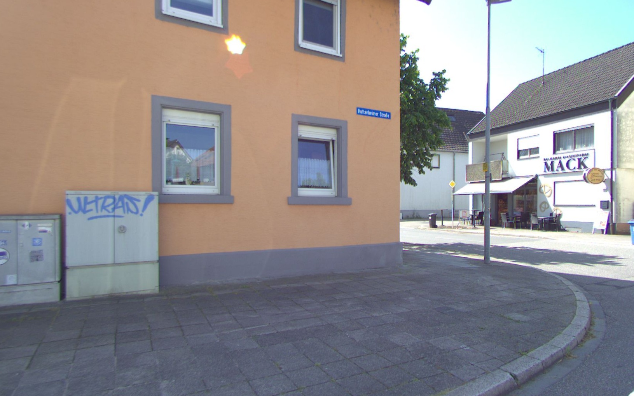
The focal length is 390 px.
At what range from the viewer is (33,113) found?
552 cm

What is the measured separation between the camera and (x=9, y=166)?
212 inches

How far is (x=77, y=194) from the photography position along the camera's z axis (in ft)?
17.6

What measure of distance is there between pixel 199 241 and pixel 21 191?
2.46 meters

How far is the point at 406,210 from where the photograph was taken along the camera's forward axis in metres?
38.2

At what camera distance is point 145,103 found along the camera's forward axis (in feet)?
20.3

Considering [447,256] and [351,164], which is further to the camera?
[447,256]

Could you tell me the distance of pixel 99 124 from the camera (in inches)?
232

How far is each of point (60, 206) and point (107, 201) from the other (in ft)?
2.25

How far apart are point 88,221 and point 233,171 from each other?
7.65ft

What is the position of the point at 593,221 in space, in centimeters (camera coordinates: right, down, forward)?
(1426, 115, 1926)

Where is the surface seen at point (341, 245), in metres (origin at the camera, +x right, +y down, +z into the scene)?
(0.50, 0.93, 7.77)

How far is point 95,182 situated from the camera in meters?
5.86

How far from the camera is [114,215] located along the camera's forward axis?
5543mm

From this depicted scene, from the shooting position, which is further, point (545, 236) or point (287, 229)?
point (545, 236)

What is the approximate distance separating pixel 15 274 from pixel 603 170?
22381mm

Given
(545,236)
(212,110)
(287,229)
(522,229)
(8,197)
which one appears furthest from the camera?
(522,229)

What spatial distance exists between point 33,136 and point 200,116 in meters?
2.34

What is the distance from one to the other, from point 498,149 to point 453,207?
12.9m

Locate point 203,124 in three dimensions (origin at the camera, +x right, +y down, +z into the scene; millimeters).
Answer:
(-1958, -1229, 6788)

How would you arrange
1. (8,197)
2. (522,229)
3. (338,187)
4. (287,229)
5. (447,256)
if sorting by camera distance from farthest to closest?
(522,229) → (447,256) → (338,187) → (287,229) → (8,197)

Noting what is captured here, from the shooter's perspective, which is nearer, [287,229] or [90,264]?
[90,264]

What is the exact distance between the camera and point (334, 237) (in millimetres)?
7727
